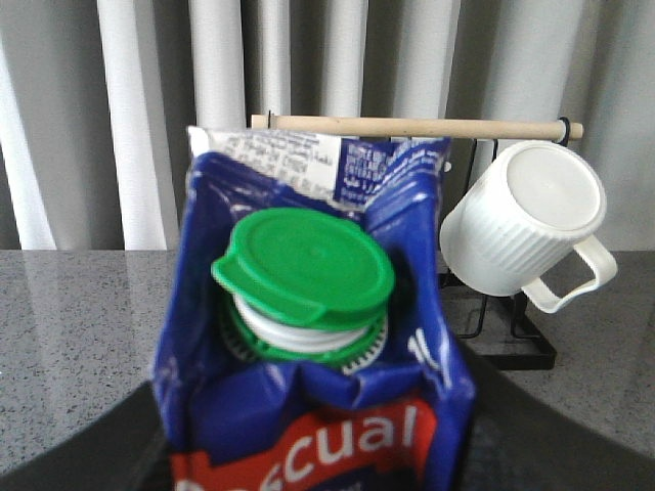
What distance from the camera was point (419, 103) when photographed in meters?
0.51

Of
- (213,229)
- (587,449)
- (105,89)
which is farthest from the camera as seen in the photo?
(105,89)

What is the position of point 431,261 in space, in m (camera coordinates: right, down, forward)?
(0.018, 0.007, 0.089)

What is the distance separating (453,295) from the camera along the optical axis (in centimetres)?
47.1

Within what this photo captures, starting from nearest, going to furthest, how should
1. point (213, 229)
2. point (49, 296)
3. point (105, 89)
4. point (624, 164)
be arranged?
point (213, 229), point (49, 296), point (105, 89), point (624, 164)

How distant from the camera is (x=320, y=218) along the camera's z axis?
3.84 inches

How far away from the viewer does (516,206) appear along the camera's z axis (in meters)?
0.31

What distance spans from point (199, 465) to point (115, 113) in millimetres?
476

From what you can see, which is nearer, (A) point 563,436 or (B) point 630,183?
(A) point 563,436

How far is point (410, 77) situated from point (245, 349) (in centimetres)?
46.2

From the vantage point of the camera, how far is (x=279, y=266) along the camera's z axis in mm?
84

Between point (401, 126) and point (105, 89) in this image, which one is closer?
point (401, 126)

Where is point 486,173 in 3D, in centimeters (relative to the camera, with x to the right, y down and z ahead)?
(10.7, -3.4, 34.0)

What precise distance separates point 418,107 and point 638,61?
0.783 feet

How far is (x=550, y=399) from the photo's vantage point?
36.0 cm

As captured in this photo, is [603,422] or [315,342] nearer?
[315,342]

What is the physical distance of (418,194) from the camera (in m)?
0.10

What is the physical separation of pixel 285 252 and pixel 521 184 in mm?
272

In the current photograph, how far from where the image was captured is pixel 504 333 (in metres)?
0.41

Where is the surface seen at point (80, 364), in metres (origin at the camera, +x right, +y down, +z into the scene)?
(-0.181, 0.104, 0.370)

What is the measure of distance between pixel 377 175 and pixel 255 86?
0.42m

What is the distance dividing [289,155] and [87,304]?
0.40 metres

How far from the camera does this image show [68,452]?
0.07m
